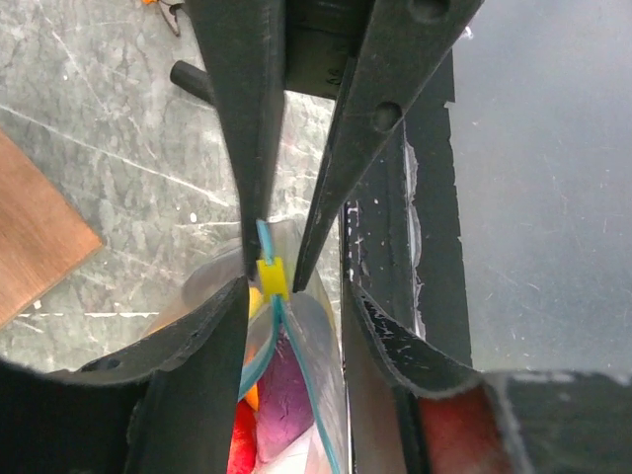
> Guess how far pixel [553, 204] is from the lens.
456 mm
> Estimate the distance from the camera to pixel [629, 87].
511 mm
> Any idea how far pixel [629, 87] is from pixel [628, 34]?
75 mm
> Checking: how far is pixel [150, 115] from pixel [115, 288]?
160 mm
> Can you tell if pixel [372, 37] is closer to the camera than pixel [150, 115]?
Yes
